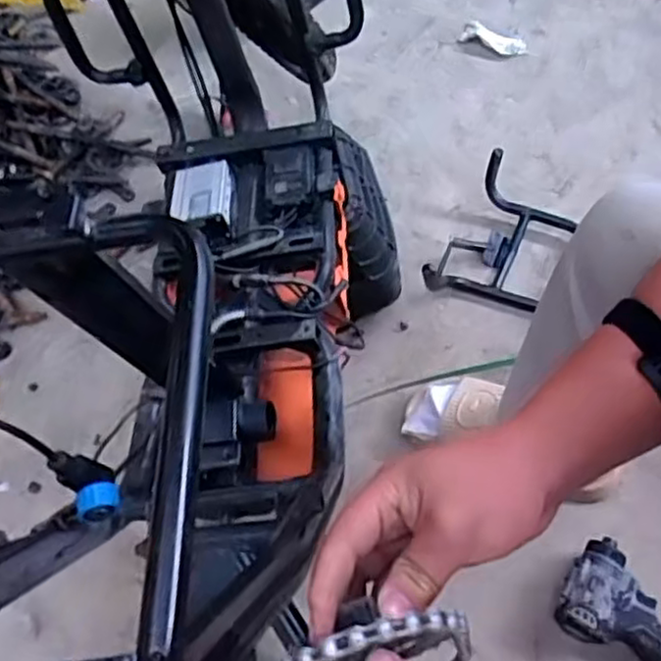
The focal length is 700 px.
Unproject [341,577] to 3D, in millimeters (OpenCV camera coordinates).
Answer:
(7, 121, 364)

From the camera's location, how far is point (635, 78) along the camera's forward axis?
1187 millimetres

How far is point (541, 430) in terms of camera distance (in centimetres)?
37.4

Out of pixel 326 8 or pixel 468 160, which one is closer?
pixel 468 160

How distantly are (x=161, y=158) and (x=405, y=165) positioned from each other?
19.03 inches

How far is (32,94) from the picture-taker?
134.3 cm

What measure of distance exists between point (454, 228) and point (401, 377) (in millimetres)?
296

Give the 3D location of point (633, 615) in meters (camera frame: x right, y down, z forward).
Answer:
(0.336, 0.314, 0.780)

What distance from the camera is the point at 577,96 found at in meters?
1.197

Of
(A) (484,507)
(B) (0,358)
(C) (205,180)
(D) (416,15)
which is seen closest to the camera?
(A) (484,507)

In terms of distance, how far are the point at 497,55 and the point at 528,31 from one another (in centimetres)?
8.7

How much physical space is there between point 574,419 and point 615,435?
0.089 ft

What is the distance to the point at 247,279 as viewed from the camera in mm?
812

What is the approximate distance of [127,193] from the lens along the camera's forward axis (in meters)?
1.274

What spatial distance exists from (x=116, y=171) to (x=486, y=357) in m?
0.734

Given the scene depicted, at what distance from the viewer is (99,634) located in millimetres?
978

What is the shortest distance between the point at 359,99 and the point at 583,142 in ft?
1.399

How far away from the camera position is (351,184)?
3.114ft

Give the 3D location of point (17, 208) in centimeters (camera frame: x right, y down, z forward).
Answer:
(-18.4, -7.4, 43.6)

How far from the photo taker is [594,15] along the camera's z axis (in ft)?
4.178

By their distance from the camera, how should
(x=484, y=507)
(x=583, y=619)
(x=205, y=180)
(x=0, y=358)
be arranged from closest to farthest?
(x=484, y=507) < (x=583, y=619) < (x=205, y=180) < (x=0, y=358)

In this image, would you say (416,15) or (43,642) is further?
(416,15)
